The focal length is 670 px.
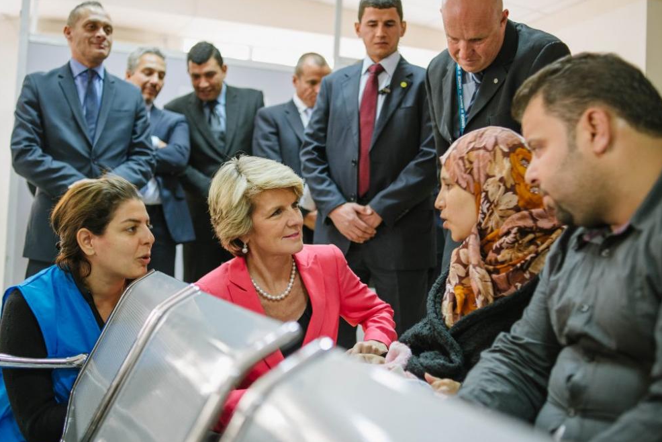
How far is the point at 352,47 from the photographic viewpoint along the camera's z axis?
8.21 m

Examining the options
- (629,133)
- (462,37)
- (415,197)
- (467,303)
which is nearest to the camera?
(629,133)

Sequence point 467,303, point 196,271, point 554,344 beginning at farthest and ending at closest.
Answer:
point 196,271
point 467,303
point 554,344

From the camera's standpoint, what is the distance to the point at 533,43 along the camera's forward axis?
227 centimetres

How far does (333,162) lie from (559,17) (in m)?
3.39

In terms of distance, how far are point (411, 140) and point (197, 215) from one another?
4.20 ft

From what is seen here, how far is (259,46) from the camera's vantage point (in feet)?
27.2

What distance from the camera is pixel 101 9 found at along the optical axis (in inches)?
128

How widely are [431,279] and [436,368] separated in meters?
1.55

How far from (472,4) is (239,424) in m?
1.85

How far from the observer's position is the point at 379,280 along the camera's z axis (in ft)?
9.24

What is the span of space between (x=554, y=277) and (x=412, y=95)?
1822mm

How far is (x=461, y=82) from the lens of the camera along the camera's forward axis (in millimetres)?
2423

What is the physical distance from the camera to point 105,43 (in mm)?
3231

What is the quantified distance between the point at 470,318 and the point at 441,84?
1223 mm

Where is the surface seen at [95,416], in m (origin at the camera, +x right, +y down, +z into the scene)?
(-0.46, 0.38, 1.32)

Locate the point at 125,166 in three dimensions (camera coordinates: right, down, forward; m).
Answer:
(-0.94, -0.25, 3.06)

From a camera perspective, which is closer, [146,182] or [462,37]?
[462,37]

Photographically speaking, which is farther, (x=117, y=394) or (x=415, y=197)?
(x=415, y=197)

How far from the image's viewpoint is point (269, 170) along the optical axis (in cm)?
206

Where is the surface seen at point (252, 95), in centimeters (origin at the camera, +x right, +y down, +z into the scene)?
(-44, -70, 376)

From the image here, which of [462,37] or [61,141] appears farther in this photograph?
[61,141]

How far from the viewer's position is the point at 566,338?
1.13 meters
